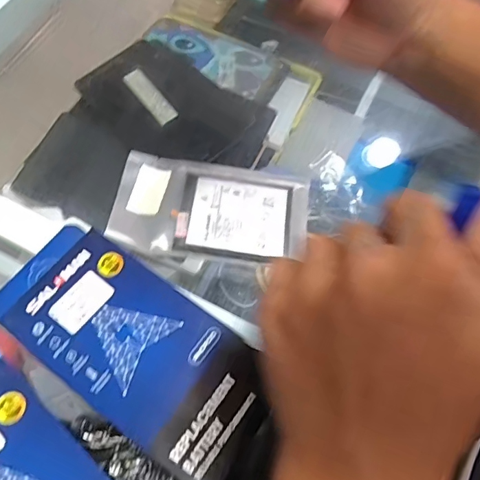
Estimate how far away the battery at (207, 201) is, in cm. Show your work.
Opposite edges: (114, 198), (306, 229)
True span ≈ 14.0 cm
Span in the image = √((306 - 114)² + (229 - 198)²) = 194 px
Focal length ≈ 470 px
Distance from the camera = focal length × true span / span in the image = 470 × 14.0 / 194 = 33.9 cm
